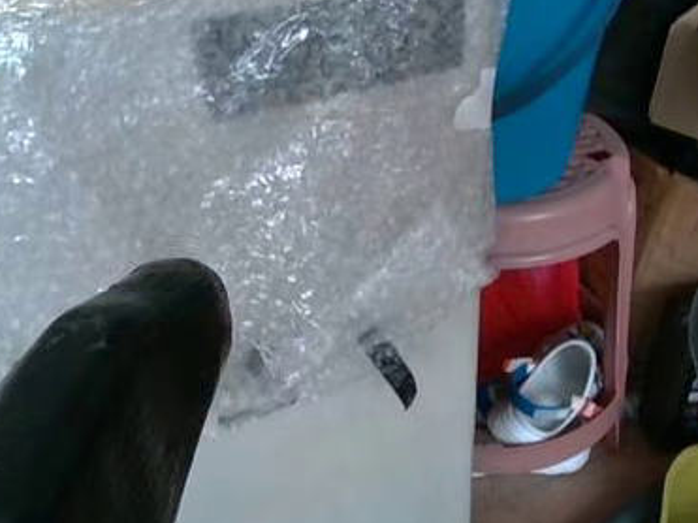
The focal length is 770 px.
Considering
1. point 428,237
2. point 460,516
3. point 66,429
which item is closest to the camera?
point 66,429

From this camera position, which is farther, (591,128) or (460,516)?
(591,128)

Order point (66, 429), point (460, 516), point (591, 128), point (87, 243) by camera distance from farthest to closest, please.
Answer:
1. point (591, 128)
2. point (460, 516)
3. point (87, 243)
4. point (66, 429)

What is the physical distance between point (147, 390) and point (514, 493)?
935mm

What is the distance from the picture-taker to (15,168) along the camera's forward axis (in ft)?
1.065

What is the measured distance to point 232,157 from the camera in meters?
0.356

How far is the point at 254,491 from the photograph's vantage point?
520 millimetres

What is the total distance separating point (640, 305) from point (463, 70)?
2.176 feet

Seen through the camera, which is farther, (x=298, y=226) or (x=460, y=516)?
(x=460, y=516)

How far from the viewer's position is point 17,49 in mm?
306

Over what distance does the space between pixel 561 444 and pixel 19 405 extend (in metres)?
0.894

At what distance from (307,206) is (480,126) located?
0.107 metres

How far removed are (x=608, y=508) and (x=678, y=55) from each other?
544 mm

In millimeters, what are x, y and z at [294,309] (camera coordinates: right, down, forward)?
(-28, 25, 402)

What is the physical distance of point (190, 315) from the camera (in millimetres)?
92

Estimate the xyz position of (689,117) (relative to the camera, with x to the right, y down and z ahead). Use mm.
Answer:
(378, -160, 819)

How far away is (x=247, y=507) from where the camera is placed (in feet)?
1.736

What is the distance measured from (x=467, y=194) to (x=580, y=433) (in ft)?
1.886

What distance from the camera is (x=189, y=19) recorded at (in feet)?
1.062

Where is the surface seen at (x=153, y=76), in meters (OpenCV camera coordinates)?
(-0.081, -0.078, 0.328)

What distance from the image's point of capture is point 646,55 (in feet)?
2.829

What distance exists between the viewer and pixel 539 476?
95.2cm

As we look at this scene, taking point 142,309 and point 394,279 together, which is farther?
point 394,279
